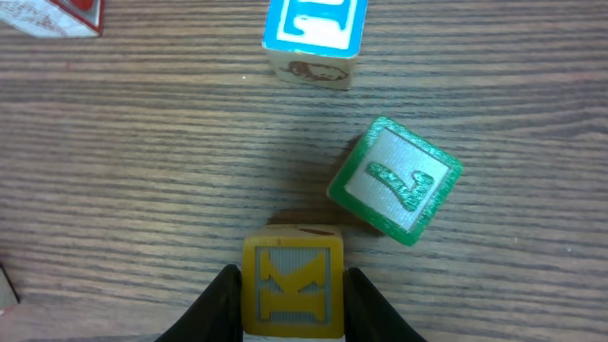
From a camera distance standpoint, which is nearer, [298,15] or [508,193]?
[298,15]

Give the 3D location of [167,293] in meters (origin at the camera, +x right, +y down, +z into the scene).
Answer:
(-0.054, 0.050, 0.125)

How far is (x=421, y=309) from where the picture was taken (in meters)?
0.12

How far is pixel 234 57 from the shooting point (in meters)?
0.13

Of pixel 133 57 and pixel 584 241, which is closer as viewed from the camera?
pixel 584 241

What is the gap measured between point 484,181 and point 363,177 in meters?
0.06

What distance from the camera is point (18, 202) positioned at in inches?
5.25

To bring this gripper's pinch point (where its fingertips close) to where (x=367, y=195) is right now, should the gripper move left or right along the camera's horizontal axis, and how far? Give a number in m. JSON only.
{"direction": "right", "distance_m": 0.019}

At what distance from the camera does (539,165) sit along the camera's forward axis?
4.52 inches

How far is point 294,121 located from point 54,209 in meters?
0.11

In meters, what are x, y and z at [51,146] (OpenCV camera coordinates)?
(-0.109, -0.010, 0.134)

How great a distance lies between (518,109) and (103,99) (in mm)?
170

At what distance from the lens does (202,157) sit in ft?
0.42

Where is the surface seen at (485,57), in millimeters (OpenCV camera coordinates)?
(72, -44, 119)

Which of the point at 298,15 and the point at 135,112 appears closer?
the point at 298,15

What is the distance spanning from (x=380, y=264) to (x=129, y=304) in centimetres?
10.3

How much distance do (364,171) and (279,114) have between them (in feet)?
0.16

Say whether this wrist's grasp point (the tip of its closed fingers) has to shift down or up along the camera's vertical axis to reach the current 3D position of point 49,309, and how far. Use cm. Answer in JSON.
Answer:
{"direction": "down", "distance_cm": 2.4}

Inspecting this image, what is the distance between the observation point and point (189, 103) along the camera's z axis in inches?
5.08

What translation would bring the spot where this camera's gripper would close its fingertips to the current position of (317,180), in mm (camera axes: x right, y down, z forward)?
(7, -30, 27)

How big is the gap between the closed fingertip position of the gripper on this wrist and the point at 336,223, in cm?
3.2

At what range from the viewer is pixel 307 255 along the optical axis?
86mm

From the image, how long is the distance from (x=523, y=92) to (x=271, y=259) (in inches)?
4.44

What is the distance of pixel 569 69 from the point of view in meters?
0.12

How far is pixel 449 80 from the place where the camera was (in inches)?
4.72
